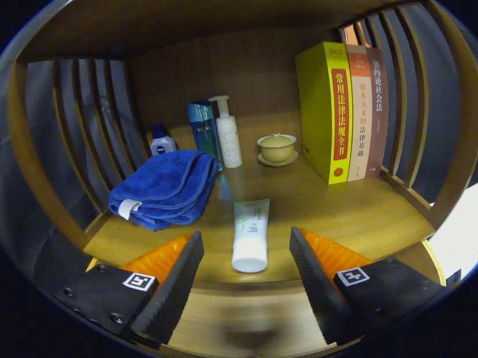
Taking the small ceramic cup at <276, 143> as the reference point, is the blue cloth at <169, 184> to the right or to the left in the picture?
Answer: left
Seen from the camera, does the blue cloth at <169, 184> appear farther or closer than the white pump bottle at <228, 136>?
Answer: closer
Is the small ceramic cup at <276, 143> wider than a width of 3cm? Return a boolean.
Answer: true
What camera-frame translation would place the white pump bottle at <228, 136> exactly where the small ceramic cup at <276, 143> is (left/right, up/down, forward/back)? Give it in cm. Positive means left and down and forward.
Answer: (-10.3, +2.2, -3.2)
